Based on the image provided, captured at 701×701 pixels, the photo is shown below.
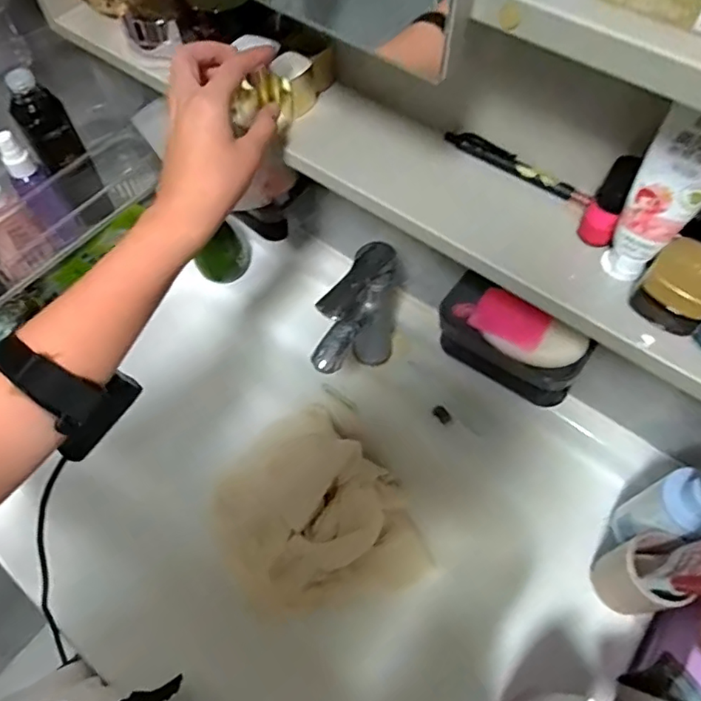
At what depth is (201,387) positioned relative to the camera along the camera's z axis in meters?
0.795

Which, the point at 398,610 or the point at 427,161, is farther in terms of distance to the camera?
the point at 398,610

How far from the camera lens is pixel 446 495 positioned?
0.671 metres

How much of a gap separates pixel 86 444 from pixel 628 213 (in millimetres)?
400

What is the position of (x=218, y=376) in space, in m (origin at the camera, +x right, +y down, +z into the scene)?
(-0.188, 0.036, 0.794)

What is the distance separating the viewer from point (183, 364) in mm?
797

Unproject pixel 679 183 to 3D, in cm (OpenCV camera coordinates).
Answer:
(18.2, -9.2, 30.7)

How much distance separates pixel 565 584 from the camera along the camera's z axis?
22.42 inches

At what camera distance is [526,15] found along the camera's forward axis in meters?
0.251

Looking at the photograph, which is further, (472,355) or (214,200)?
(472,355)

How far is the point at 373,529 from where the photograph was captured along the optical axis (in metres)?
0.649

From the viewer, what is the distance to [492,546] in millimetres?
630

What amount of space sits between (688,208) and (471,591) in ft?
1.511

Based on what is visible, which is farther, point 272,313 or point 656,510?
point 272,313

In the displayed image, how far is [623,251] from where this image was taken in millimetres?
351

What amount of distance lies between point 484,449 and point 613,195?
0.377m

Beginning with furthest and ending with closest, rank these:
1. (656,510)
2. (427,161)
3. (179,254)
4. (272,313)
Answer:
(272,313) → (656,510) → (427,161) → (179,254)

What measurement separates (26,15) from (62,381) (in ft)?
1.323

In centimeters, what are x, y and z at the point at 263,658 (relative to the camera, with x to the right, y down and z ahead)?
(-10.0, 35.4, 63.9)

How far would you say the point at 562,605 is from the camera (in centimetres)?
55.8

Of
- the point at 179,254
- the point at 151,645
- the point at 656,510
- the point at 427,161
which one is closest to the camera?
the point at 179,254

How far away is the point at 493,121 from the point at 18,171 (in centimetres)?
40.9

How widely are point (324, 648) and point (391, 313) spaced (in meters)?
0.396
